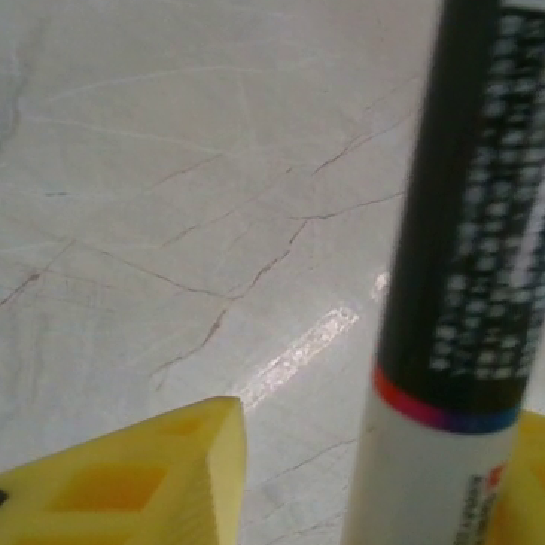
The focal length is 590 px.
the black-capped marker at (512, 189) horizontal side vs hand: right
